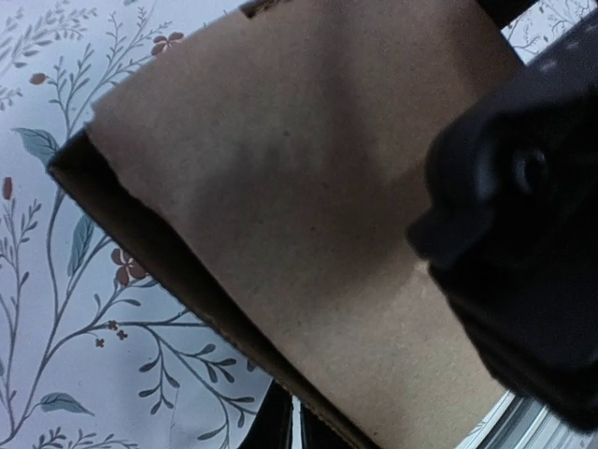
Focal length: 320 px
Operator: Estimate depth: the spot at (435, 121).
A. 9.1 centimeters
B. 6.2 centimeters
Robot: B. 6.2 centimeters
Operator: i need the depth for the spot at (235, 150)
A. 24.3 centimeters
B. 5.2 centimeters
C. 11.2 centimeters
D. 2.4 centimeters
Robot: B. 5.2 centimeters
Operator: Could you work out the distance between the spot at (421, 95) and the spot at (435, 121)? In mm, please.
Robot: 6 millimeters
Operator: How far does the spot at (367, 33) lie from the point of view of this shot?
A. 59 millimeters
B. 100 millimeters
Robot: A. 59 millimeters
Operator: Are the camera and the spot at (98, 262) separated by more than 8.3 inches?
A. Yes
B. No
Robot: B. No
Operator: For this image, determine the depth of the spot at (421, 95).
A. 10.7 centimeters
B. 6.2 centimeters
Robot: B. 6.2 centimeters
